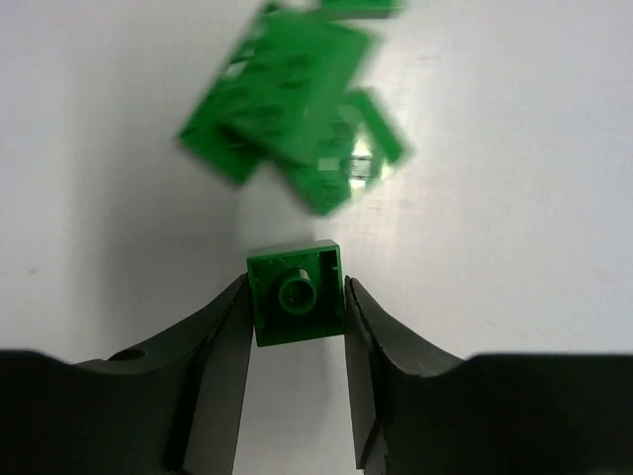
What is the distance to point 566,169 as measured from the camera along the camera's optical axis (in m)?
0.172

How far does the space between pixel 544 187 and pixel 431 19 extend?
88 mm

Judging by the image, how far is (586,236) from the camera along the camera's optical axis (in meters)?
0.179

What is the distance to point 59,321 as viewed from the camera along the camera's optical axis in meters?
0.168

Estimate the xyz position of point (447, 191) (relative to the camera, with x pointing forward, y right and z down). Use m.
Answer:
(0.170, 0.057, -0.023)

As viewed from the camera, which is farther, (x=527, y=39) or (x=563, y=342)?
(x=563, y=342)

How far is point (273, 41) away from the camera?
12.1 cm

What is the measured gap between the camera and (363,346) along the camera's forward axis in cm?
8.9

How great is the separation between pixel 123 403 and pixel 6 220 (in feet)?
0.504

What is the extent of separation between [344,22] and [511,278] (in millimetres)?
134

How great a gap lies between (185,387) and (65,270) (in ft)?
0.425

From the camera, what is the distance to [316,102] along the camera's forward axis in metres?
0.122

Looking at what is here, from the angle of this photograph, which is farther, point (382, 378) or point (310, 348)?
point (310, 348)

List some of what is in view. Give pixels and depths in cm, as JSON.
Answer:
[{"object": "small dark green square lego", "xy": [295, 292], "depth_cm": 13.7}]

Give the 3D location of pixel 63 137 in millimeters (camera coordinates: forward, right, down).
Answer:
(154, -102, -43)

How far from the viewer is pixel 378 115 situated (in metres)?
0.154

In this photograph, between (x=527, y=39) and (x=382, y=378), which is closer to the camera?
(x=382, y=378)

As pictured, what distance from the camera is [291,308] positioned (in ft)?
0.433
